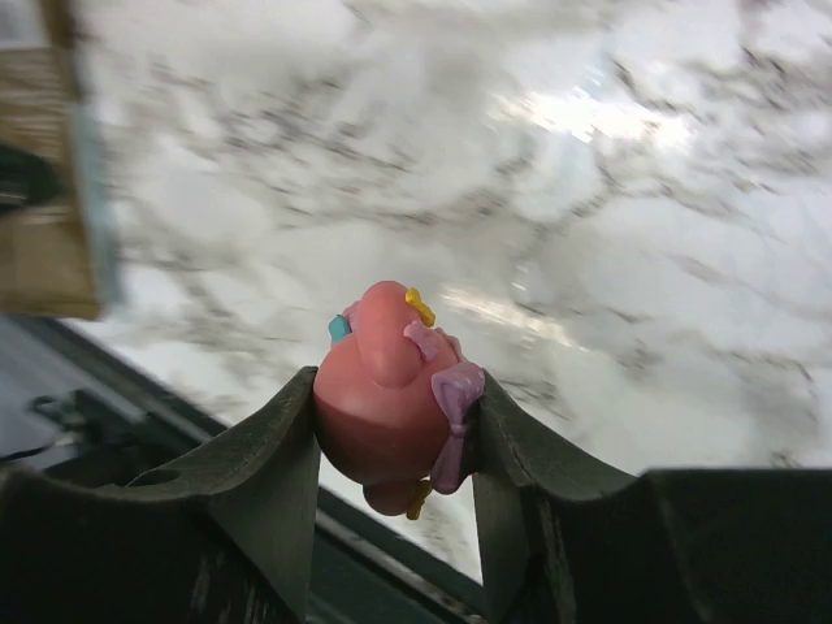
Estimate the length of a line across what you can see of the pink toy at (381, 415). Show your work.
Real span ≈ 4.0 cm
Edge pixels: (330, 458), (459, 351)
Apparent span = √((459 - 330)² + (458 - 351)²) = 168 px
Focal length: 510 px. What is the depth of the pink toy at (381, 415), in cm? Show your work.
Distance = focal length · real span / apparent span = 510 · 4.0 / 168 = 12.1 cm
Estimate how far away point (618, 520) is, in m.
0.044
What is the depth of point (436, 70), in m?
0.224
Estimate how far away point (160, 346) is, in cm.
36.9
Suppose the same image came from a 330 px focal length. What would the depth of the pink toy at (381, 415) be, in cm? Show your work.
Distance = focal length · real span / apparent span = 330 · 4.0 / 168 = 7.9 cm
